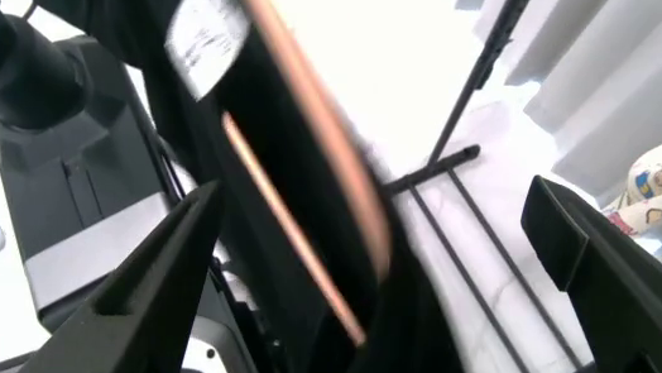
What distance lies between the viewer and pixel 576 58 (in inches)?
44.40

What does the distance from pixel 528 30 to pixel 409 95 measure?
410 mm

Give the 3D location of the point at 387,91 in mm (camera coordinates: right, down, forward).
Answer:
(194, -330, 1434)

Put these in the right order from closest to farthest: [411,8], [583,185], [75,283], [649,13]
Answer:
[75,283] < [649,13] < [583,185] < [411,8]

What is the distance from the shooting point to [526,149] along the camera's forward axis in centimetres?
133.3

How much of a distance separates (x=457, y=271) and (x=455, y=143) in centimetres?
42.6

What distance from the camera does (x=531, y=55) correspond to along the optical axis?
49.79 inches

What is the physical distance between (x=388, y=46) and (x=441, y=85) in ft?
0.810

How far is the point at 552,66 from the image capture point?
1.243m

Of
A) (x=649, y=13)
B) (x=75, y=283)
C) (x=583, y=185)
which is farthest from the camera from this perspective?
(x=583, y=185)

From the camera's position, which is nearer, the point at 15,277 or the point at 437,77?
the point at 15,277

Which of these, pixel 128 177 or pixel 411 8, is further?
pixel 411 8

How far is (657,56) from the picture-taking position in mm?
928

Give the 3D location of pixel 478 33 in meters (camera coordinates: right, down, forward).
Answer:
(0.511, -0.533, 1.423)

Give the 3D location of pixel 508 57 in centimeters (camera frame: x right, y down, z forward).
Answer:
(58.5, -42.6, 134.5)

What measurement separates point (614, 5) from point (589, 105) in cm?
27.2

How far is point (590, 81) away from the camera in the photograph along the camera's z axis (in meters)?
1.118

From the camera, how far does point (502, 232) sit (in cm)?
124.0

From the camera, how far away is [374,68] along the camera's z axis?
1469mm

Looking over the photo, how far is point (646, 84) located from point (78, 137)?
3.862ft

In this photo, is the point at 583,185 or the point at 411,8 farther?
the point at 411,8

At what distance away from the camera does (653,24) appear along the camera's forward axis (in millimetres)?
915

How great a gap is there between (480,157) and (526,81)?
0.304 metres
